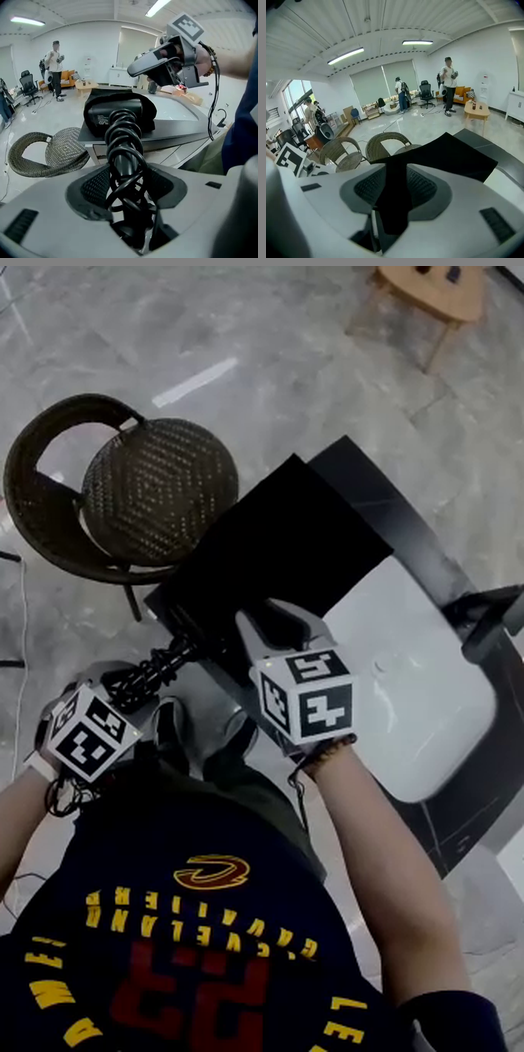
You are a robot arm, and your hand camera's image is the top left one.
* **the spot at pixel <125, 131> depth from viewpoint:** 113 mm
* **which nearer the spot at pixel <66, 73> or the spot at pixel <173, 104>:** the spot at pixel <173, 104>
* **distance camera to the spot at pixel <124, 155>:** 102 mm
* **farther of the spot at pixel <71, 107> and the spot at pixel <96, 149>:** the spot at pixel <71, 107>
* **the spot at pixel <178, 103> observed depth:** 542 mm
